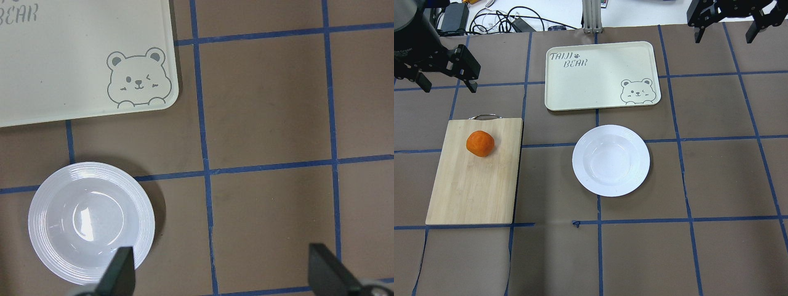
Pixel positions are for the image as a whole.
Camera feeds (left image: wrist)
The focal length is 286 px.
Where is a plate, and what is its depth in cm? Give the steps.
Location: (91, 222)
Edge pixels: (31, 242), (149, 200)
Span in pixels = √((149 − 31)² + (242 − 200)²) = 125 px
Real span ≈ 22.4 cm
Distance = focal length × real span / span in pixels = 286 × 22.4 / 125 = 51.3 cm
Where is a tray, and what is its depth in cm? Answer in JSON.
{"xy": [73, 61], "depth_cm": 51.4}
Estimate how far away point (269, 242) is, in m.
0.543
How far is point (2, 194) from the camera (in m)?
0.534
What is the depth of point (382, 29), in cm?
51.4
